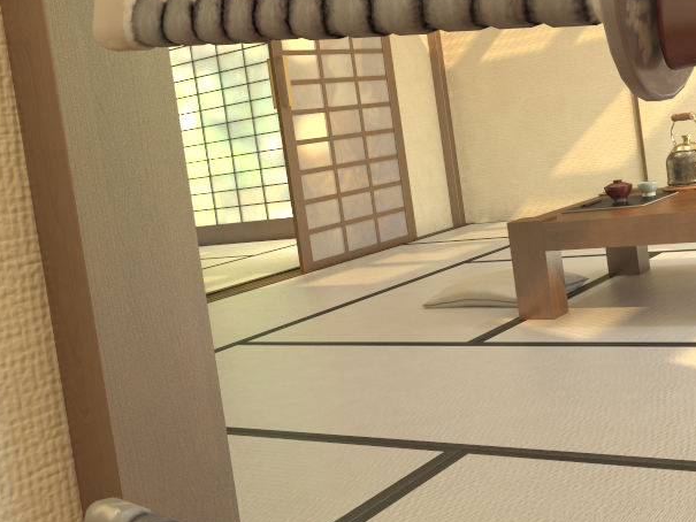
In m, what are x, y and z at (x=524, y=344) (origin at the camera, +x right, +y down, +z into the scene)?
(0.55, 0.26, 3.30)

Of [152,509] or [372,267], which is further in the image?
[372,267]

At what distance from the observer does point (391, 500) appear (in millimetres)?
2029

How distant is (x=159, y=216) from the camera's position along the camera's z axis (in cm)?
122

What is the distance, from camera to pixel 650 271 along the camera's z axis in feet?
14.4

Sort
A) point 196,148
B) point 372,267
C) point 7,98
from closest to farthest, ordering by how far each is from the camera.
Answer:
point 7,98, point 372,267, point 196,148

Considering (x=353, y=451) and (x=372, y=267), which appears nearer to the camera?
(x=353, y=451)

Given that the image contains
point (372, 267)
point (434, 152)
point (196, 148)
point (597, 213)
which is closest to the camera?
point (597, 213)

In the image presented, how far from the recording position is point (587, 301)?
389 centimetres

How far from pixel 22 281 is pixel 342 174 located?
5.35 metres

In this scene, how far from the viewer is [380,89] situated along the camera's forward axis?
6873 mm

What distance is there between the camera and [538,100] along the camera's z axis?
735cm

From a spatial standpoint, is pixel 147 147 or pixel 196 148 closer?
pixel 147 147

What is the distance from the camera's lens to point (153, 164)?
1.22m

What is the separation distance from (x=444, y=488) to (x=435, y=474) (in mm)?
90

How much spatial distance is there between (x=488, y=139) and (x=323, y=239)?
1950 mm

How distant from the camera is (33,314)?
1.15 meters

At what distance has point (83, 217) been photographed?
113cm

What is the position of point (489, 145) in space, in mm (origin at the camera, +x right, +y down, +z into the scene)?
(1035, -854, 7617)

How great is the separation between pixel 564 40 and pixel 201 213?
3722 mm

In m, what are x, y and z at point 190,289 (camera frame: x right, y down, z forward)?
(-0.20, 0.04, 1.26)

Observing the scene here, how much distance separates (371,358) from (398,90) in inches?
164

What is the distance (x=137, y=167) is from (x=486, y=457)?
4.19 feet
